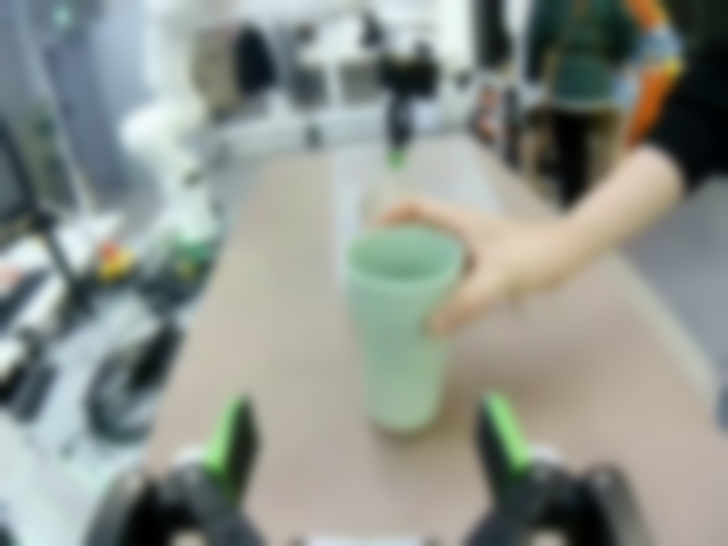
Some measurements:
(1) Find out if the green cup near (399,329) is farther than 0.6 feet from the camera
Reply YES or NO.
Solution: YES.
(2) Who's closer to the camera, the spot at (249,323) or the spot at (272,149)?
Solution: The spot at (249,323).
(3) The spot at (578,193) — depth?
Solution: ~6.2 feet.
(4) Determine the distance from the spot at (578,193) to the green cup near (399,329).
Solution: ~6.6 feet.
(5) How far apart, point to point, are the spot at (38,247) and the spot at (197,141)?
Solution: ~9.3 feet.
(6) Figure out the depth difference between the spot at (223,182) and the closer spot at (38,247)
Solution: ~7.8 feet.
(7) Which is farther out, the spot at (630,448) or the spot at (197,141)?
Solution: The spot at (197,141).
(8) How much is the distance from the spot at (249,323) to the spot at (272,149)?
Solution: ~12.8 feet.
